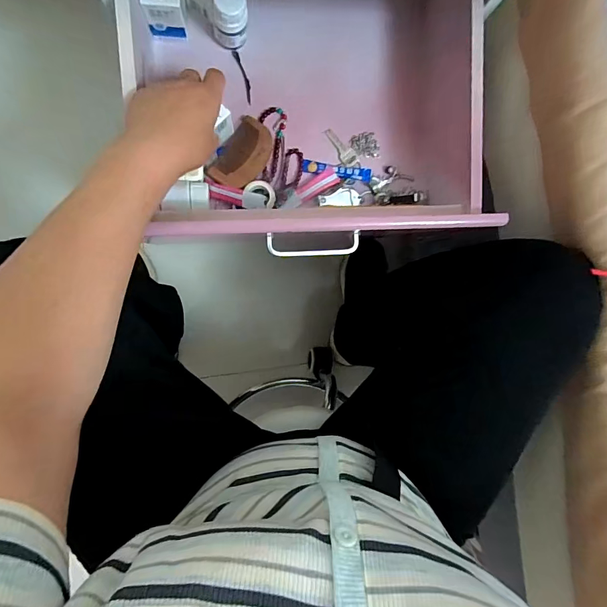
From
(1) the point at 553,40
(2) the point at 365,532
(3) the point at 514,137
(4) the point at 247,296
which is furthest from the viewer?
(4) the point at 247,296

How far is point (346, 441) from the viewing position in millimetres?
396

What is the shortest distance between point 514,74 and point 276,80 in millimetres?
260

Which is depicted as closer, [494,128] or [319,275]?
[494,128]

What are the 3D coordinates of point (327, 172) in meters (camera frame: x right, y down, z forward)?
(0.029, -0.158, 0.465)

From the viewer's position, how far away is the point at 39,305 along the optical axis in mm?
236

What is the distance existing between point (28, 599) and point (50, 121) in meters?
1.004

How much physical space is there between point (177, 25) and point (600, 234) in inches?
18.09

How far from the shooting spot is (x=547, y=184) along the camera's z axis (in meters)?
0.393

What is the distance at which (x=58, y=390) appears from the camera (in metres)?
0.234

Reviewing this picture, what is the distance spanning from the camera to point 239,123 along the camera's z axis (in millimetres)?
448

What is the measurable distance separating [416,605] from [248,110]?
1.549ft

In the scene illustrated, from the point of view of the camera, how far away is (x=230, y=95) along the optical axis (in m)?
0.445

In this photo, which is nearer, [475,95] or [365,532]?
[365,532]

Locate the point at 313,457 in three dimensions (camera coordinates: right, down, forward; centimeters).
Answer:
(1.0, 14.9, 37.5)

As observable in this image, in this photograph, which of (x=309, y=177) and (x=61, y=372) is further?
(x=309, y=177)

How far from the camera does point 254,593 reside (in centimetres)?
17.5

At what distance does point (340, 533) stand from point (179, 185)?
0.359 meters

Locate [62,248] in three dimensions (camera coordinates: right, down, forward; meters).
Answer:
(-0.156, -0.035, 0.251)

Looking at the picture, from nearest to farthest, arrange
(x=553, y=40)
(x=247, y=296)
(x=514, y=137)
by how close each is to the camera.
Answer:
(x=553, y=40) → (x=514, y=137) → (x=247, y=296)

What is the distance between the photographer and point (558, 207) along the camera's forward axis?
38.2 cm

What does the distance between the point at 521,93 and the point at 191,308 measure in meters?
0.637

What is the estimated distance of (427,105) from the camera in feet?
1.495
